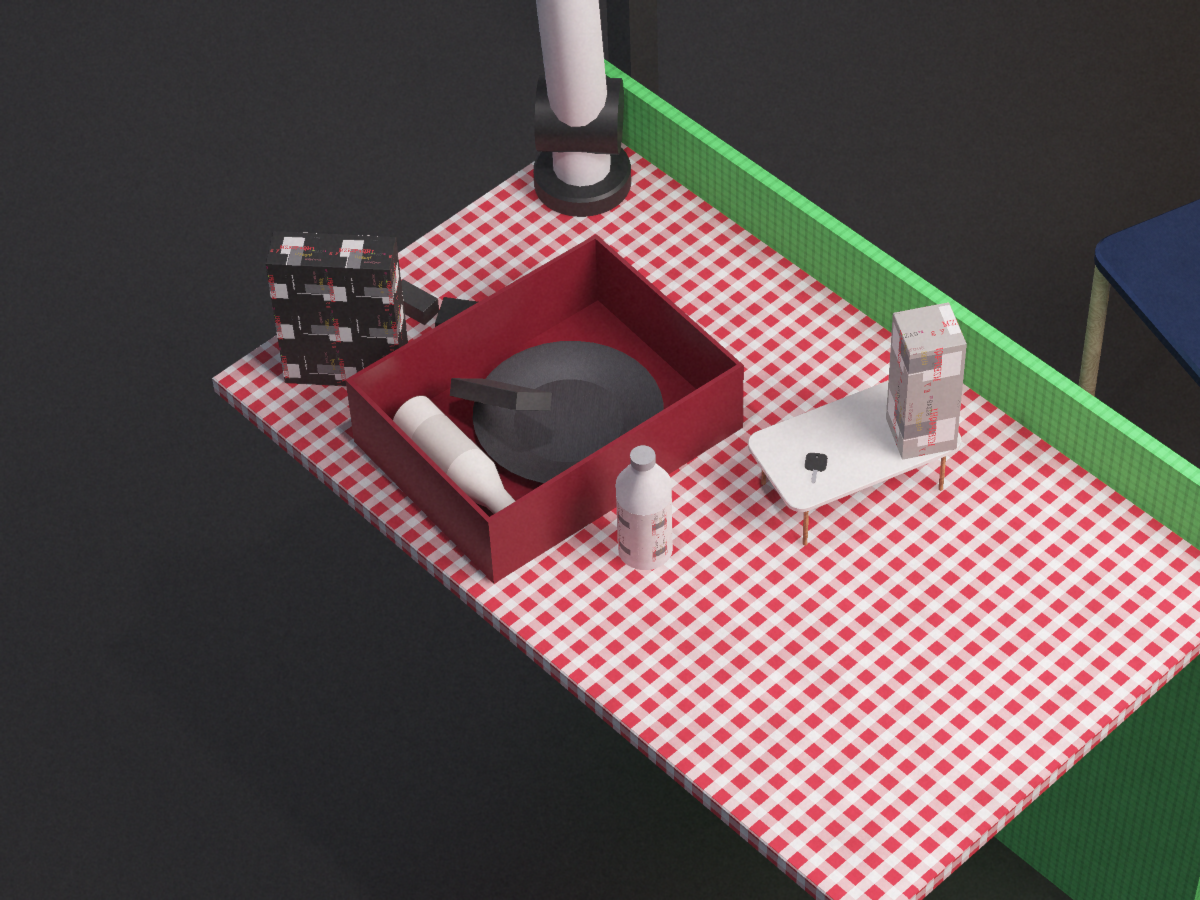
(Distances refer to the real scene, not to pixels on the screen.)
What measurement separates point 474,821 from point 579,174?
3.498 ft

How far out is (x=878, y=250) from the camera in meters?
3.89

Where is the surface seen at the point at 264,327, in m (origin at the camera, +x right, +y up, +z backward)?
(-0.586, 0.214, -5.232)

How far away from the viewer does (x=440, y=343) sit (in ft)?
12.56

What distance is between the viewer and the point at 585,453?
150.17 inches

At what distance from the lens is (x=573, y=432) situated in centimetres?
383.8

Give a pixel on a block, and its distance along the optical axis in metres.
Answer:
(419, 303), 3.967 metres

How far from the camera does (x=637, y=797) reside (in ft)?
14.99

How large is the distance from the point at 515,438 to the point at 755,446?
0.33 meters

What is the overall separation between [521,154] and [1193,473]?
6.998 ft

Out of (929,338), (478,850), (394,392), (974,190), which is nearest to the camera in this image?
(929,338)

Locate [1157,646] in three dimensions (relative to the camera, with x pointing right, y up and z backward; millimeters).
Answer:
(670, -236, -3599)

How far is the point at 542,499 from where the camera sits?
3.64 m

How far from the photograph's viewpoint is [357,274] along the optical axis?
374.5 cm

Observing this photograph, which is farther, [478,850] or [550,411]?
[478,850]

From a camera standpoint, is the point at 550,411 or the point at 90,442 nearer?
the point at 550,411

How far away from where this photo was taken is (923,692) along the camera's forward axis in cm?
356.5

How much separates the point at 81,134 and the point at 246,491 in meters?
0.95
